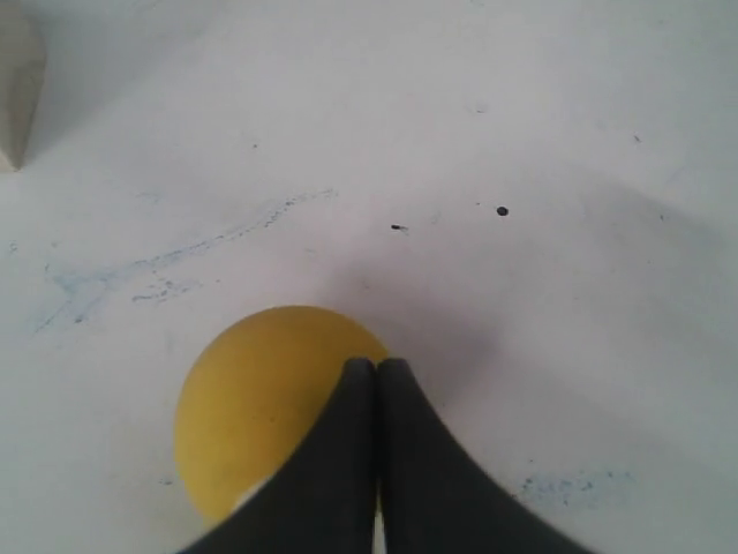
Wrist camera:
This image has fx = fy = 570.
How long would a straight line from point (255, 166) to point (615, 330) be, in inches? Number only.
5.5

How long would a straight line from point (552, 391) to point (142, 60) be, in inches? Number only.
8.3

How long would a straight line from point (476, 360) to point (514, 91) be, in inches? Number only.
5.0

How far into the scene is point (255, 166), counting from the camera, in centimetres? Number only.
21.7

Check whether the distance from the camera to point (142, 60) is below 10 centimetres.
no

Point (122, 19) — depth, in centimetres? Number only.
25.9

